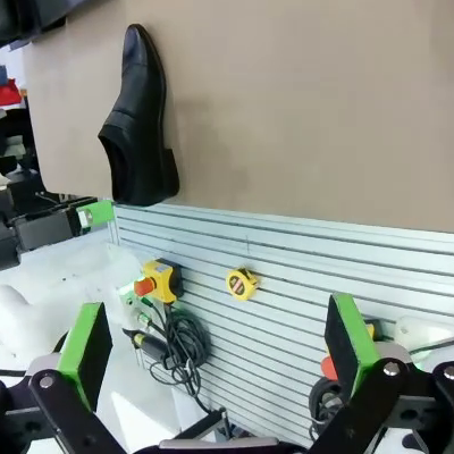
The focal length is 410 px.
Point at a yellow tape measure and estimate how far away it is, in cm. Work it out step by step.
Location: (242, 283)
Edge pixels: (230, 272), (251, 294)
Apparent size = √((251 − 230)² + (294 − 272)²) = 30 px
True size ≈ 5.9 cm
Depth = focal length × true size ÷ apparent size = 410 × 5.9 ÷ 30 = 80.6 cm
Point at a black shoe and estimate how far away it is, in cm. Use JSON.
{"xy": [144, 173], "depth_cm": 57.9}
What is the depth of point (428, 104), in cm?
33.9
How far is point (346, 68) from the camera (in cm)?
39.2
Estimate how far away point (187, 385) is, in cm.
97.2
